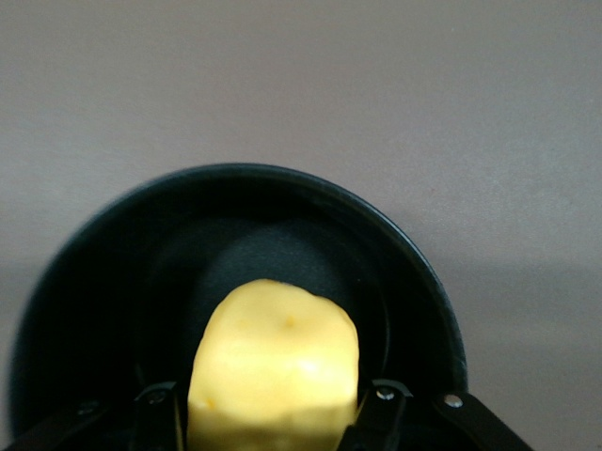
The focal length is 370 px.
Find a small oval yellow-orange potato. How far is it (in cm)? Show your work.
Location: (275, 365)
Edge pixels: (193, 365), (357, 365)
Size in the image = 357 − 193 = 164 px
True size ≈ 5.6 cm
Depth = focal length × true size ÷ size in the image = 370 × 5.6 ÷ 164 = 12.6 cm
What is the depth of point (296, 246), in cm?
20.2
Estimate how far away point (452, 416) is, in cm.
10.1
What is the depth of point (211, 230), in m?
0.196
